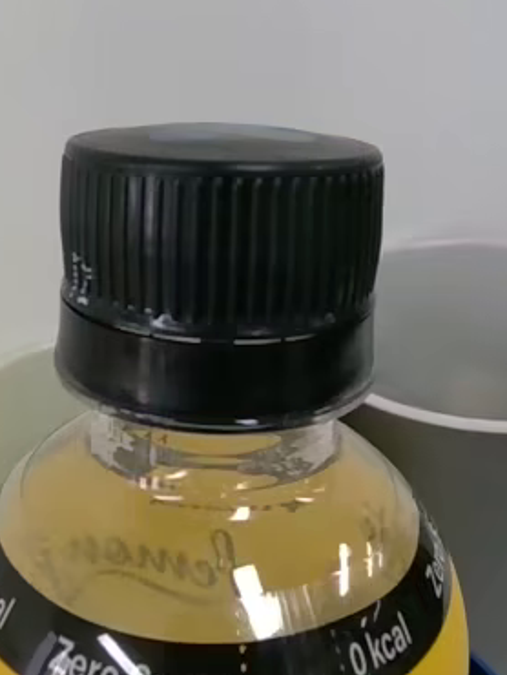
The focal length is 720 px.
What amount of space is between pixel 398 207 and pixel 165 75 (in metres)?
0.18

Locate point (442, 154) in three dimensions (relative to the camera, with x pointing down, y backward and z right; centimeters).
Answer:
(-11.6, -47.2, 11.9)

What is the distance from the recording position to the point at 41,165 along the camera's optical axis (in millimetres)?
365

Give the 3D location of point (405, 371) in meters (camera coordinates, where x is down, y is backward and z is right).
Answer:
(0.025, -0.523, 0.109)

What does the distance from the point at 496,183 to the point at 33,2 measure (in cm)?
31.6

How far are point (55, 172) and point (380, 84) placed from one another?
19.8 cm

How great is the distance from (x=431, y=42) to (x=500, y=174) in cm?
10.6

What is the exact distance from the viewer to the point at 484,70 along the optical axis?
0.46 meters

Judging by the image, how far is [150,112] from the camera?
1.249ft

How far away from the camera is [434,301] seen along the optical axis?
0.50 metres

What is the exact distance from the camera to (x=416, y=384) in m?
0.53

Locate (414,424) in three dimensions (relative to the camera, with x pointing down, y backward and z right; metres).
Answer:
(0.040, -0.331, 0.073)

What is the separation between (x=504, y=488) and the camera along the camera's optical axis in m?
0.34

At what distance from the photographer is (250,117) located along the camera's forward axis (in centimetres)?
40.7

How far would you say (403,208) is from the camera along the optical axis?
47.7 centimetres

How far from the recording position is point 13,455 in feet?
1.29
